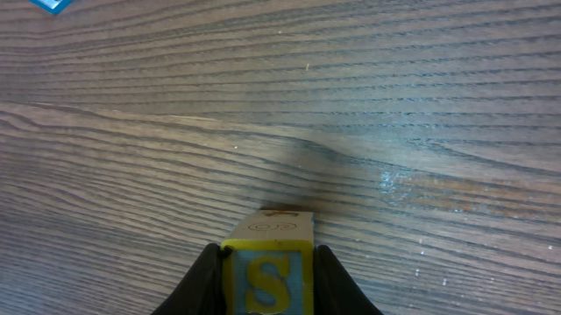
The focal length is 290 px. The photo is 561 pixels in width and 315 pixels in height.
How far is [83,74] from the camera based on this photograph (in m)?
0.188

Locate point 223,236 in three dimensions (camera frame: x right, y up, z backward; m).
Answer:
(-0.031, -0.046, -0.161)

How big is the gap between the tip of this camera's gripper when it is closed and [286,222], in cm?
1.9

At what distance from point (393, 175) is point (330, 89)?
0.186 feet

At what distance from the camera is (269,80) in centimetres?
16.4

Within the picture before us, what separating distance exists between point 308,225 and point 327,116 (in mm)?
69

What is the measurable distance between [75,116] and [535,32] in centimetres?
26.7

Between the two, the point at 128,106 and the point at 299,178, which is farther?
the point at 128,106

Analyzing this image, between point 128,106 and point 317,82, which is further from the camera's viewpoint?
point 128,106

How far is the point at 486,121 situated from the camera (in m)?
0.141

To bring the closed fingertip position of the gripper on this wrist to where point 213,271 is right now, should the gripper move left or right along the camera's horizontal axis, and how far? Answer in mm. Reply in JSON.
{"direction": "left", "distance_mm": 17}

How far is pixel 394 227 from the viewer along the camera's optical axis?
14.5 centimetres

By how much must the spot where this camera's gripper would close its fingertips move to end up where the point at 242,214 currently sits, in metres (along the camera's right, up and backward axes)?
(-0.020, 0.002, -0.066)

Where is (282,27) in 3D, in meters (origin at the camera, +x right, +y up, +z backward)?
(0.003, 0.075, -0.165)

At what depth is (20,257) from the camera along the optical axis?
0.609 feet

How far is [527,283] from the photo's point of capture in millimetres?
132

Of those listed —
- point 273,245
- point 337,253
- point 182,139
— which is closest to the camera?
point 273,245

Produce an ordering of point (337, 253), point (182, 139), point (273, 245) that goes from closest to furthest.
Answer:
point (273, 245) < point (337, 253) < point (182, 139)

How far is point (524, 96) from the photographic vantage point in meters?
0.138

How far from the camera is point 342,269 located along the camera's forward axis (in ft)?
0.242

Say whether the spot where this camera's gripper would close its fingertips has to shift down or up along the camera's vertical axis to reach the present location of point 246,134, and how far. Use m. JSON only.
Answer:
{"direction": "up", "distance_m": 0.047}

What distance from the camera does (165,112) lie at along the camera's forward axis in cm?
17.4

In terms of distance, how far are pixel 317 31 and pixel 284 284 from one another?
13.6 cm

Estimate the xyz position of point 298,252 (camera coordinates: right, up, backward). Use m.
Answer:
(0.006, -0.028, -0.083)

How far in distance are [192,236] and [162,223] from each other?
21mm

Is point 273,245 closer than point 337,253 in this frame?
Yes

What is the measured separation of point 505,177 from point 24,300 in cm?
29.1
